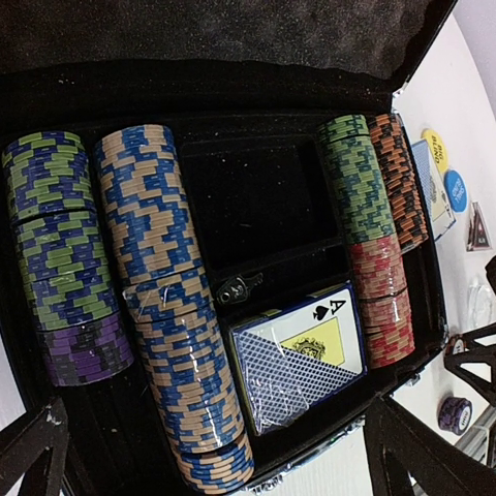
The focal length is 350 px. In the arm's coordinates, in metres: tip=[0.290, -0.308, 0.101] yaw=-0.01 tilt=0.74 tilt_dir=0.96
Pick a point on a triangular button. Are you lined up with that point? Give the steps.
Triangular button: at (479, 227)
Going straight down, the gripper lands at: (153, 379)
Error right in the image ≈ 0.406 m
Error up in the image ≈ 0.109 m
Image right, in the arm's axes = (cos(yaw), sin(yaw)) = (cos(-0.01), sin(-0.01)) = (1.000, -0.010)
Image up, in the arm's axes = (-sin(yaw), cos(yaw)) = (0.010, 1.000)
Move = error right × image right + error up × image up = 0.406 × (1.000, -0.010) + 0.109 × (0.010, 1.000) = (0.407, 0.105) m
Target = tip + move = (0.290, -0.308) + (0.407, 0.105) = (0.697, -0.203) m
Distance to move = √(0.407² + 0.105²) = 0.420 m
Lined up (within 0.02 m)? 0.420 ≥ 0.02, so no
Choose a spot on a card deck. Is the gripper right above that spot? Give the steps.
Card deck: at (300, 357)
Going straight down, the gripper lands at: (153, 379)
Error right in the image ≈ 0.089 m
Error up in the image ≈ 0.002 m
Image right, in the arm's axes = (cos(yaw), sin(yaw)) = (cos(-0.01), sin(-0.01)) = (1.000, -0.010)
Image up, in the arm's axes = (-sin(yaw), cos(yaw)) = (0.010, 1.000)
Move = error right × image right + error up × image up = 0.089 × (1.000, -0.010) + 0.002 × (0.010, 1.000) = (0.089, 0.001) m
Target = tip + move = (0.290, -0.308) + (0.089, 0.001) = (0.379, -0.307) m
Distance to move = √(0.089² + 0.001²) = 0.089 m
Lined up (within 0.02 m)? 0.089 ≥ 0.02, so no
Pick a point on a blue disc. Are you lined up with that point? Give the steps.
Blue disc: at (454, 192)
Going straight down, the gripper lands at: (153, 379)
Error right in the image ≈ 0.343 m
Error up in the image ≈ 0.144 m
Image right, in the arm's axes = (cos(yaw), sin(yaw)) = (cos(-0.01), sin(-0.01)) = (1.000, -0.010)
Image up, in the arm's axes = (-sin(yaw), cos(yaw)) = (0.010, 1.000)
Move = error right × image right + error up × image up = 0.343 × (1.000, -0.010) + 0.144 × (0.010, 1.000) = (0.344, 0.141) m
Target = tip + move = (0.290, -0.308) + (0.344, 0.141) = (0.634, -0.167) m
Distance to move = √(0.344² + 0.141²) = 0.372 m
Lined up (within 0.02 m)? 0.372 ≥ 0.02, so no
